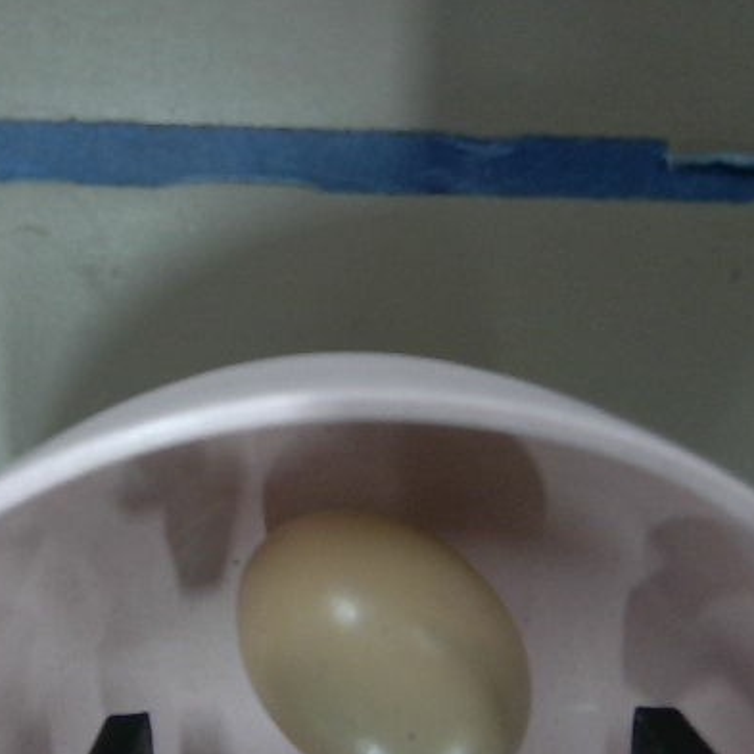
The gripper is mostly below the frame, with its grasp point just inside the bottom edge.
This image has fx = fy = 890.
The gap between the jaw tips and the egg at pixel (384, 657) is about 1.2 in.
